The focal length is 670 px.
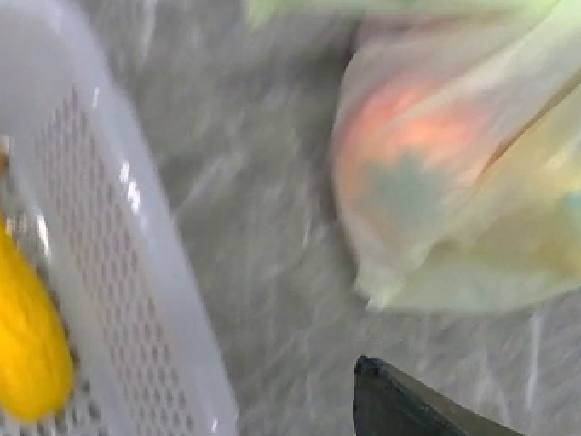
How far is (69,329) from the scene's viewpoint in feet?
1.105

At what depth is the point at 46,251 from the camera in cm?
33.8

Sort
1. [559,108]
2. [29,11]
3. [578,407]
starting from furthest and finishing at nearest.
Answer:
[578,407] → [559,108] → [29,11]

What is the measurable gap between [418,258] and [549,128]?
79mm

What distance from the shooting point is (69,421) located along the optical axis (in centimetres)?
33.2

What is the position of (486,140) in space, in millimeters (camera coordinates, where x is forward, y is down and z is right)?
(306, -32, 82)

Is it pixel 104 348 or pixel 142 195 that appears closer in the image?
pixel 142 195

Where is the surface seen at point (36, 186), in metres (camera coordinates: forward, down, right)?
(0.335, -0.017, -0.132)

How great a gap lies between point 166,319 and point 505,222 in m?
0.157

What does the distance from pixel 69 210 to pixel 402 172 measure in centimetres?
15.7

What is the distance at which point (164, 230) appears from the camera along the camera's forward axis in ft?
0.873

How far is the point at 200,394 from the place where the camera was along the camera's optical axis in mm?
264

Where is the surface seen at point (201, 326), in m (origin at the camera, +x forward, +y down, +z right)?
(0.268, 0.044, -0.036)

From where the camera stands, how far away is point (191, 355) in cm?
26.4

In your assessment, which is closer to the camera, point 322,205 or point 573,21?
point 573,21

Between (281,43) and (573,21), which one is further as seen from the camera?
(281,43)

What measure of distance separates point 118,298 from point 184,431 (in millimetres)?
67

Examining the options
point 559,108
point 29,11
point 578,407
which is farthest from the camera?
point 578,407

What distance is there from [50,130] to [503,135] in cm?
20.1

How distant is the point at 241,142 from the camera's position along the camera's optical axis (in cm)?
39.2

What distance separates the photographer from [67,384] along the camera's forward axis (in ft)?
1.009

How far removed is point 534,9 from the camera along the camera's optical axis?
303mm

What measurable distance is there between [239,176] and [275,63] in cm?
7.1
